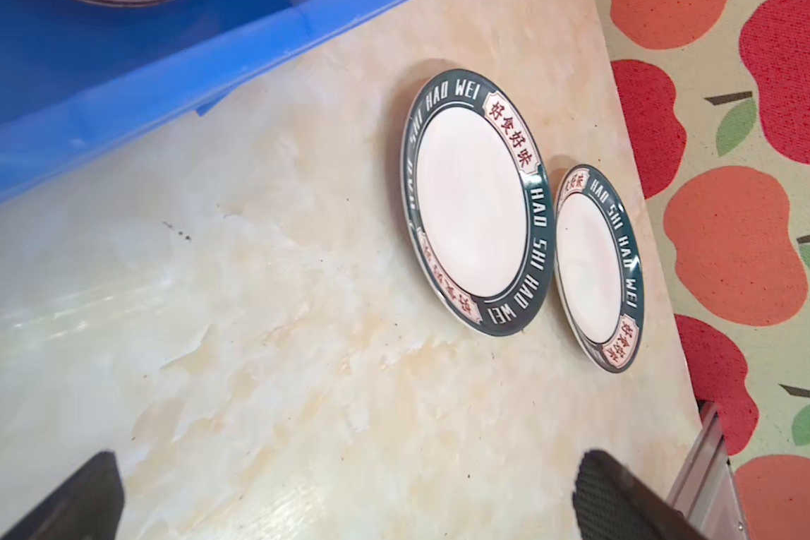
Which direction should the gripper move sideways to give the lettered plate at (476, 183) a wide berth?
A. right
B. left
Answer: B
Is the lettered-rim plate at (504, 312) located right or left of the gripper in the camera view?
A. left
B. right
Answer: B
